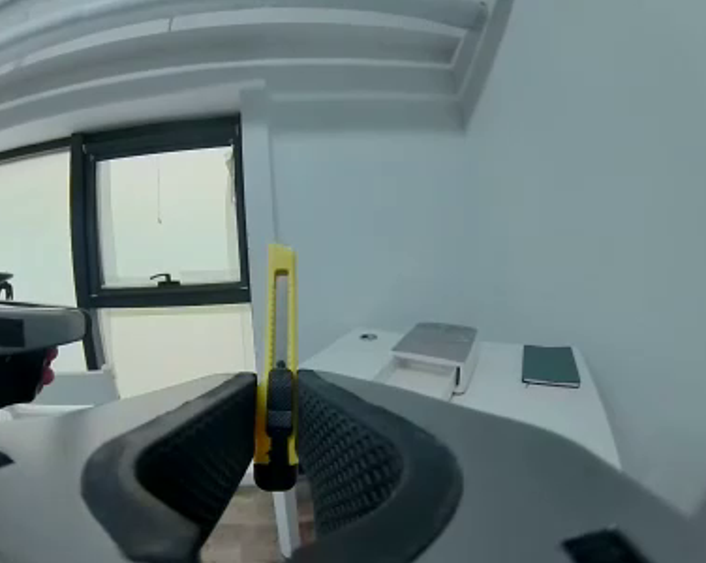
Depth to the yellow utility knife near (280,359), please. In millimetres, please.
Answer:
roughly 118 mm
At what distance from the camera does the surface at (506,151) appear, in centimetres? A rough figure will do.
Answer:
roughly 106 cm
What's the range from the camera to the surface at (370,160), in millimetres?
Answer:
roughly 1163 mm
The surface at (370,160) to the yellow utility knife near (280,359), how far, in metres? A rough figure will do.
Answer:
roughly 1.19 m
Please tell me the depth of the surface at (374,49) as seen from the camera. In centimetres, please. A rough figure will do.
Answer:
roughly 108 cm
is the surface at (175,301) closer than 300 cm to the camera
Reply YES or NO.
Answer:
YES
